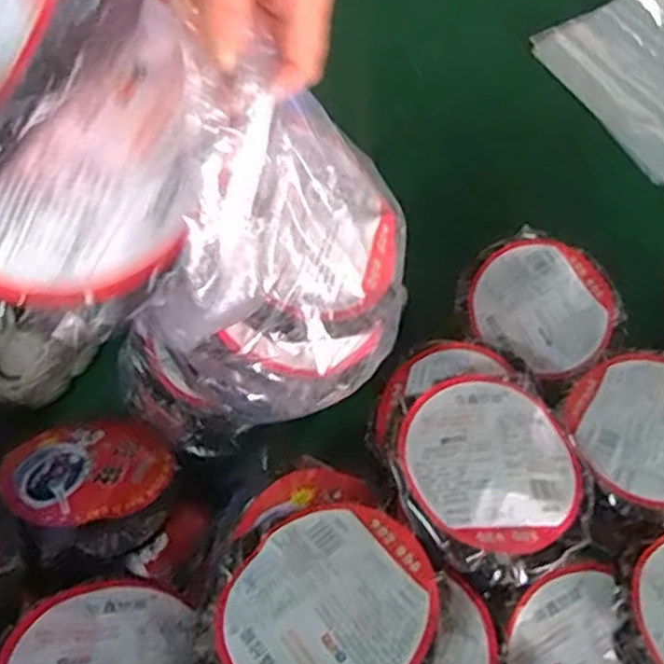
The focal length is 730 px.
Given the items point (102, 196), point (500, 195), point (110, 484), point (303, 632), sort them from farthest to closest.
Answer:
point (500, 195)
point (110, 484)
point (303, 632)
point (102, 196)

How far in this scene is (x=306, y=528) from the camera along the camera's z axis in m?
0.601

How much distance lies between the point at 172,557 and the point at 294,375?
30.9 centimetres

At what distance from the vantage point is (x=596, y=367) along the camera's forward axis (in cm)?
72.1

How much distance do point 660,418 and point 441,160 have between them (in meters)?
0.430

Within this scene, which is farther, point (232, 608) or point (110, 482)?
point (110, 482)

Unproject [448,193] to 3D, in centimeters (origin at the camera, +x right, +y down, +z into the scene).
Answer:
(14.9, -17.7, 90.3)

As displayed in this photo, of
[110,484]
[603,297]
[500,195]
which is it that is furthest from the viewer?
[500,195]

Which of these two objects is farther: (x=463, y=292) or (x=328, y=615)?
(x=463, y=292)

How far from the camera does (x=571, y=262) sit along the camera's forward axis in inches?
30.63

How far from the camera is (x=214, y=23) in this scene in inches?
10.48

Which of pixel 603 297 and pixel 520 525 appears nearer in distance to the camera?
pixel 520 525

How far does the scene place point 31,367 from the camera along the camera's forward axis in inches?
30.84

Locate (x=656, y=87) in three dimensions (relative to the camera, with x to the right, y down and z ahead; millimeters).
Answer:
(439, -330, 913)

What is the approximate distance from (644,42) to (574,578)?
0.727 meters

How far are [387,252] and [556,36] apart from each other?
654mm

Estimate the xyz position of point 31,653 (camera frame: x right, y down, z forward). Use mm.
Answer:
(-195, 206, 546)

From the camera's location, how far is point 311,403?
0.485m

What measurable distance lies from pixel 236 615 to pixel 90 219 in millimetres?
340

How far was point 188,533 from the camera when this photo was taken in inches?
28.03

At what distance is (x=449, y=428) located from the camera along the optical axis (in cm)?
62.5

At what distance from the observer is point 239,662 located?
53.5cm

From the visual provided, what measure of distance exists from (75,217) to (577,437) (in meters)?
0.504
